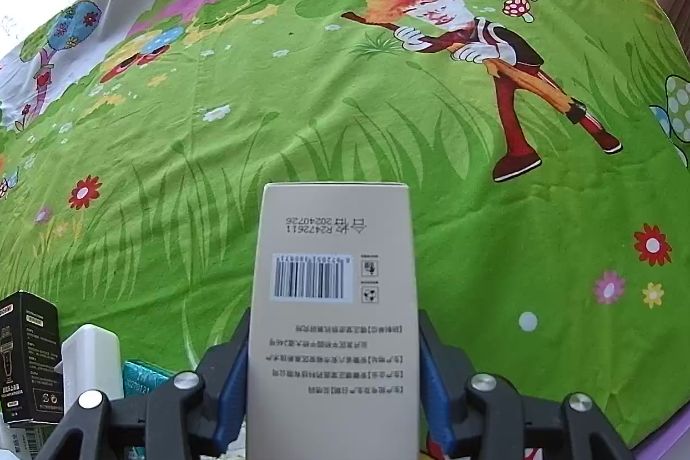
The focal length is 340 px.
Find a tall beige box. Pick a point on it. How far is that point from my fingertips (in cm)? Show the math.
Where the fingertips would meet: pixel (340, 319), depth ≈ 12.9 cm
Tall beige box: pixel (332, 325), depth ≈ 9.6 cm
Forward = object depth - fingertip depth = 9.6 - 12.9 = -3.3 cm
Right of the fingertips ≈ -0.3 cm
Down from the fingertips ≈ -0.8 cm
Distance = √(forward² + right² + down²) = √((-3.3)² + (-0.3)² + (-0.8)²) = 3.4 cm
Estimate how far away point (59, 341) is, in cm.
16.4
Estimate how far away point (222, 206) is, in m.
0.19
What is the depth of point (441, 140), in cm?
19.1
